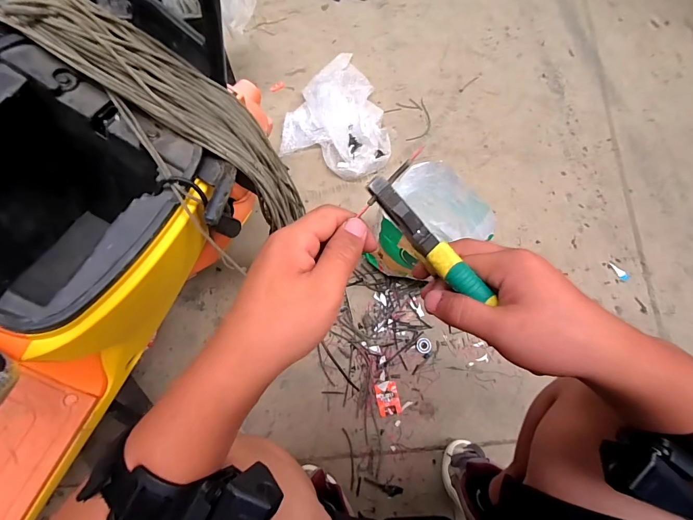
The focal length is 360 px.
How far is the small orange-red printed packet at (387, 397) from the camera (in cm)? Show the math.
Edges: (383, 381), (391, 415)
Physical span ≈ 7.9 cm
Span in pixels = sqrt((391 - 383)^2 + (415 - 381)^2) = 35 px
Distance = focal length * physical span / span in pixels = 360 * 7.9 / 35 = 81.3 cm
